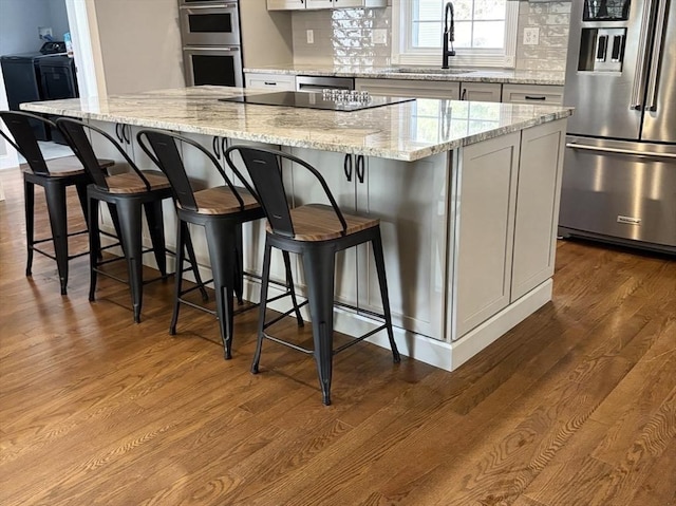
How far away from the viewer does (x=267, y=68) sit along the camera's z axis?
5469 mm

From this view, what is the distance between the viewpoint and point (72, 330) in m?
3.02

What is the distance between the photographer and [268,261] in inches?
97.0

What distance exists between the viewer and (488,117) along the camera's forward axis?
2.71 m

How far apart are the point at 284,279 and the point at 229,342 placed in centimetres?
49

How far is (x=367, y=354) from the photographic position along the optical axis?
2738 millimetres

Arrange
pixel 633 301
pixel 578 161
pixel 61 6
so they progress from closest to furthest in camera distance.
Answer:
1. pixel 633 301
2. pixel 578 161
3. pixel 61 6

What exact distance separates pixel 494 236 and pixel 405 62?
9.74ft

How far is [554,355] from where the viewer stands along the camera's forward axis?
106 inches

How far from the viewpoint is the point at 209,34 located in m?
5.56

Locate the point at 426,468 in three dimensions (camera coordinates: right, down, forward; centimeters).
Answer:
(27, 65, 202)

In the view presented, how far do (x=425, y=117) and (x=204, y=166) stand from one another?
115cm

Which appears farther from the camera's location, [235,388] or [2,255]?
[2,255]

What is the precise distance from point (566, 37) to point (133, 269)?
317cm

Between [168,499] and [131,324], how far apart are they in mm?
1296

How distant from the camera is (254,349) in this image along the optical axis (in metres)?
2.80

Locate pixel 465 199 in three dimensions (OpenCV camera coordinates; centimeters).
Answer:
(46, -20, 243)

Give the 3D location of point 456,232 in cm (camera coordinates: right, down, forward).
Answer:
(44, -7, 244)

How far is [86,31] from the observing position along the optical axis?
5.21 m

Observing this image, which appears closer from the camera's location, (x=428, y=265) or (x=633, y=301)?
(x=428, y=265)

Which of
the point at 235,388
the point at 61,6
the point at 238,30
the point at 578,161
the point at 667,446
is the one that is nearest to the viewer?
the point at 667,446

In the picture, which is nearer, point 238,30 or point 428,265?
point 428,265

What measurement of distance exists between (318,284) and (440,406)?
0.61 m
